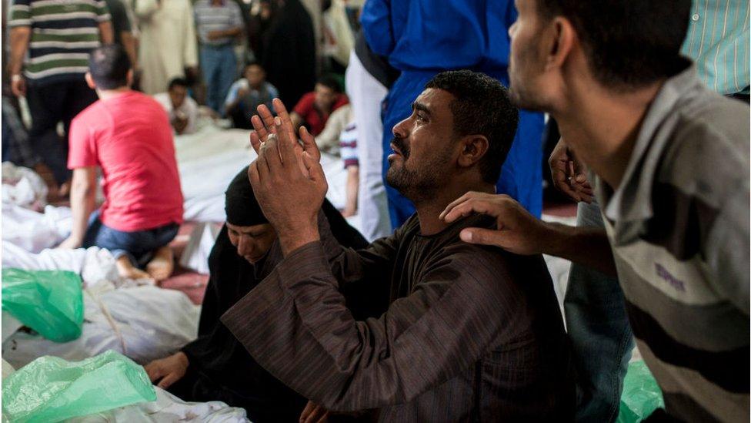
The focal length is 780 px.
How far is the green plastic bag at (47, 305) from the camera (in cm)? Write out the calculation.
Endpoints: (2, 306), (84, 306)
Actual span ≈ 23.7 cm
Apparent span = 84 - 2 = 82 px
Depth = focal length * actual span / apparent span = 780 * 23.7 / 82 = 225.4 cm
